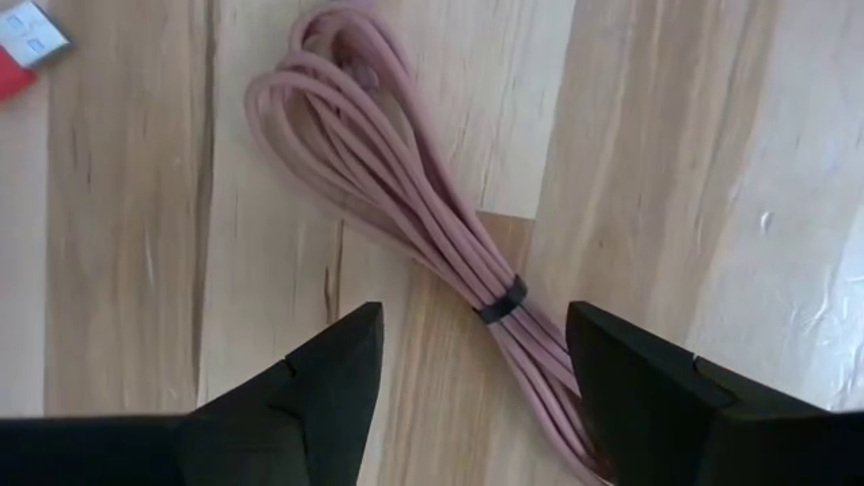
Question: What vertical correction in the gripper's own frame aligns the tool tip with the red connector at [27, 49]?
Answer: up 6.3 centimeters

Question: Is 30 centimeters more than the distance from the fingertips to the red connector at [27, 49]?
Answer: yes

